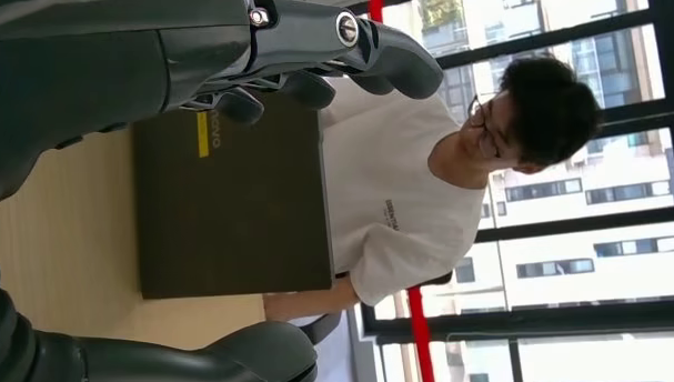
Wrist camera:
What depth does the camera see point (365,341) at? [m] Tell me briefly. -> The camera is separated from point (365,341) by 2.7m.
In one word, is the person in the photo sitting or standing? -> Sitting
Compute the depth difference, the person seen at (419,202) minus point (285,173). [m] Answer in a sentence. -> Behind point (285,173), at a greater camera distance, sits the person seen at (419,202), by 0.5m.
Kindly provide the distance between point (653,166) and point (461,215). [m] Tell me briefly. -> Point (461,215) lies at a distance from point (653,166) of about 2.1m.
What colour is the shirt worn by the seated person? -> White
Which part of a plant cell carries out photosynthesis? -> The chloroplast
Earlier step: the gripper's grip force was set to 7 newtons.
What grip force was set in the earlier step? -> The grip force was set to 7 newtons.
Need depth of point (653,166) from the camera. [m] Answer in a sentence. -> From where the picture was taken, point (653,166) is about 2.5m away.
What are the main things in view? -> Robot hands, a laptop, a table, a person, windows
